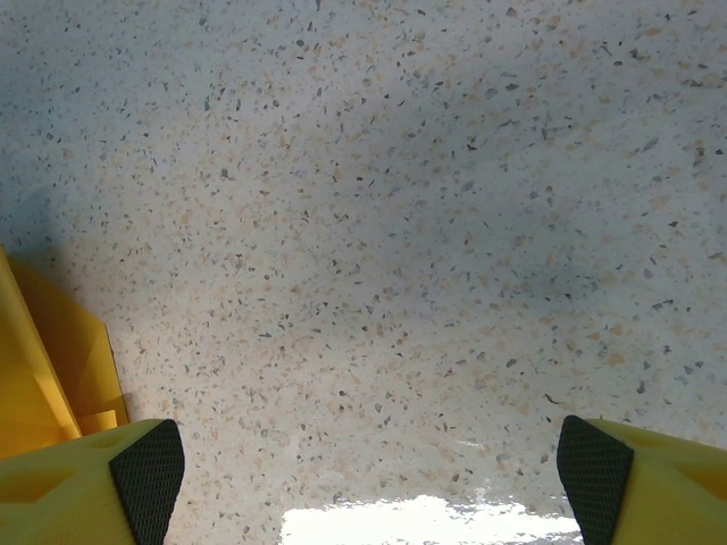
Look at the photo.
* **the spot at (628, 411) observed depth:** 0.130 meters.
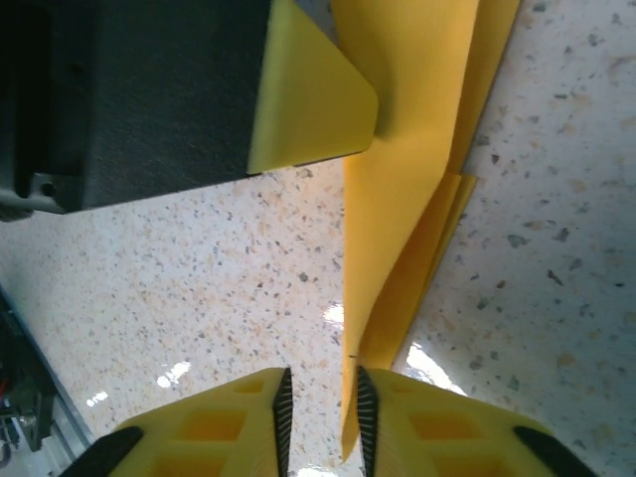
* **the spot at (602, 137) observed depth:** 0.084 meters.
